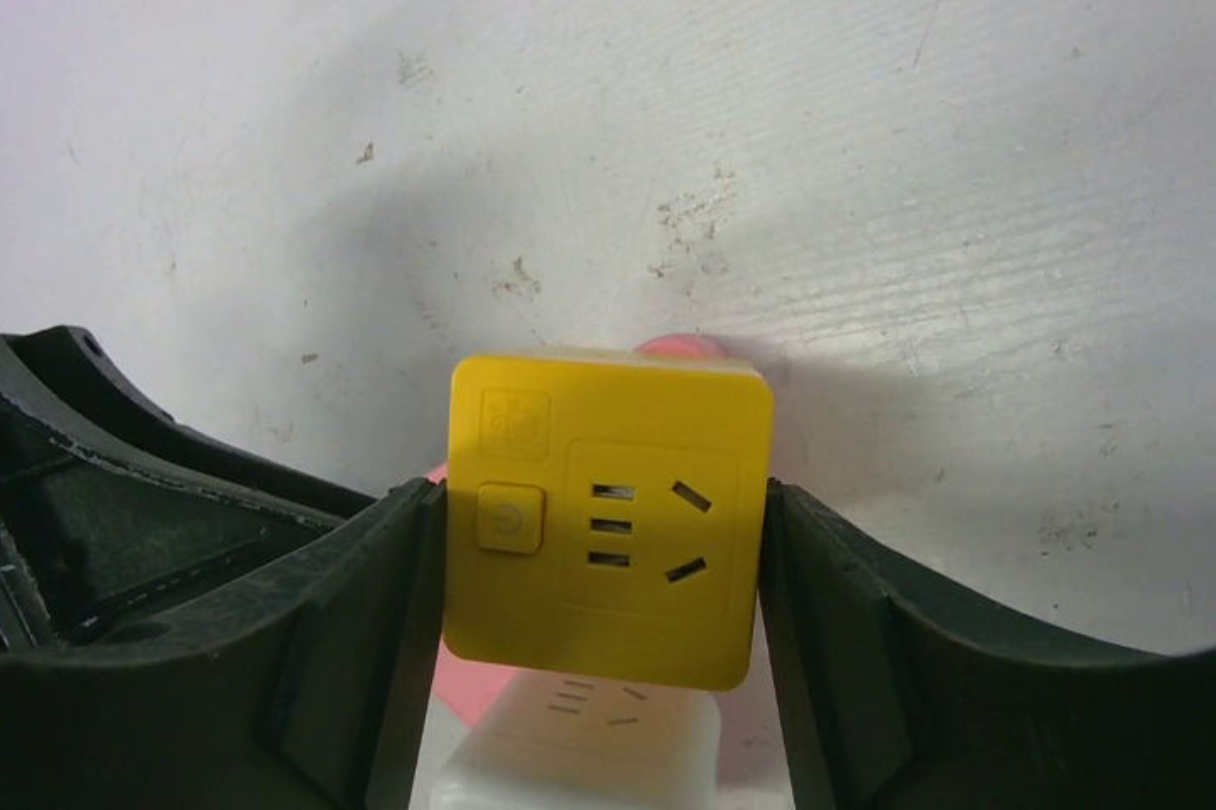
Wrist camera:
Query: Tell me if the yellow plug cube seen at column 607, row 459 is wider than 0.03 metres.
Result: yep
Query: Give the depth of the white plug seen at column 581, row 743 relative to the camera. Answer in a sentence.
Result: Along the camera's viewing axis, the white plug seen at column 581, row 743 is 0.160 metres out.
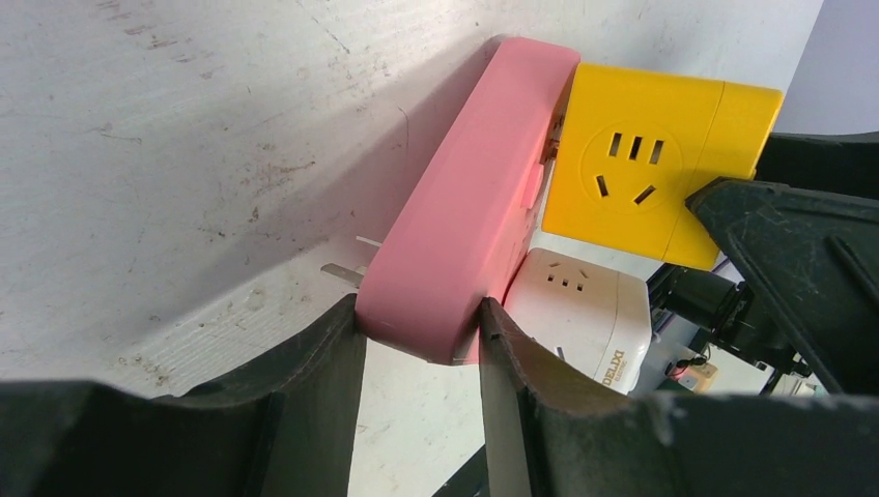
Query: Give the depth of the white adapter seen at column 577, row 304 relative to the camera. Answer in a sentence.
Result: Along the camera's viewing axis, the white adapter seen at column 577, row 304 is 0.182 metres out.
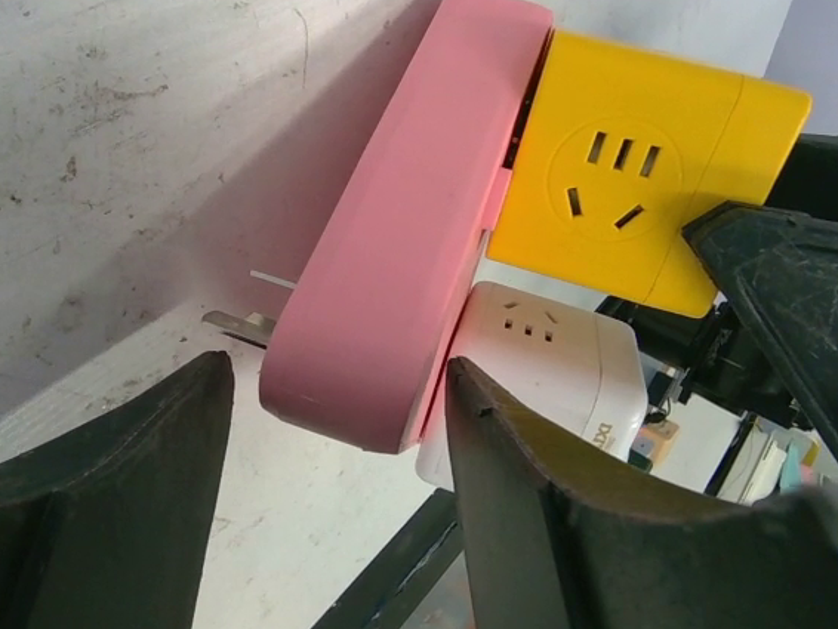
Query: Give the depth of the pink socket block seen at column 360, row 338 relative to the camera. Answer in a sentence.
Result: Along the camera's viewing axis, the pink socket block seen at column 360, row 338 is 0.123 metres out.
